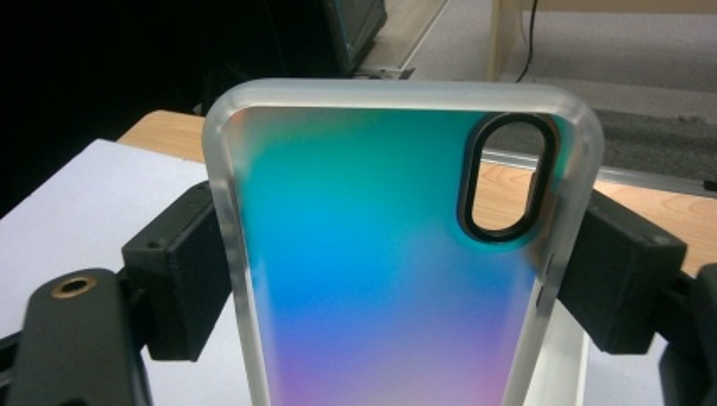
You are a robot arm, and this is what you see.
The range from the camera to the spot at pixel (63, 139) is 1.132 m.
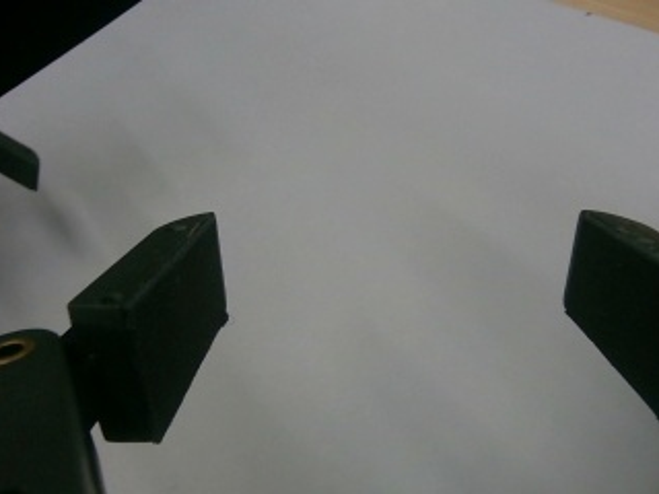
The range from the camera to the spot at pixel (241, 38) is 0.405 m.
